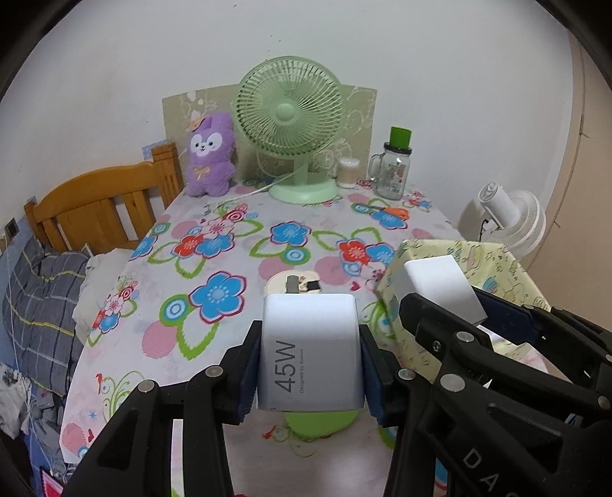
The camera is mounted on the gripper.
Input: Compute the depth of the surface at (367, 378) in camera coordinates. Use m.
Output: It's 0.086 m away.
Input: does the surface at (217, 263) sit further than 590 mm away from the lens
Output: No.
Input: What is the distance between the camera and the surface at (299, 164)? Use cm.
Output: Approximately 51.8 cm.
